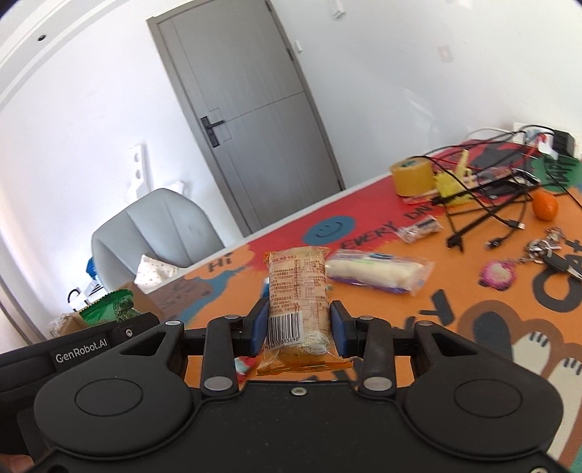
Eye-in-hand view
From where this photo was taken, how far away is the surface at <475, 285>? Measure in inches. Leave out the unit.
9.4

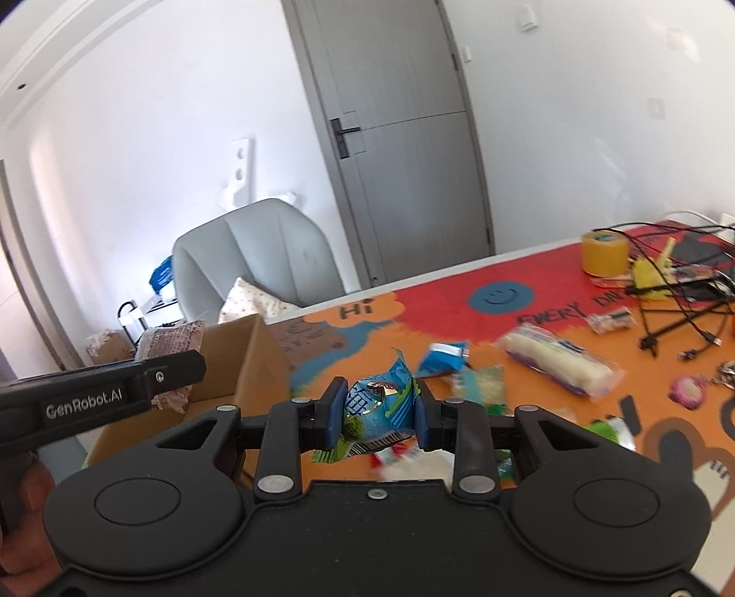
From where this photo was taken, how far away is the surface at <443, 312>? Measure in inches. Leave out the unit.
18.3

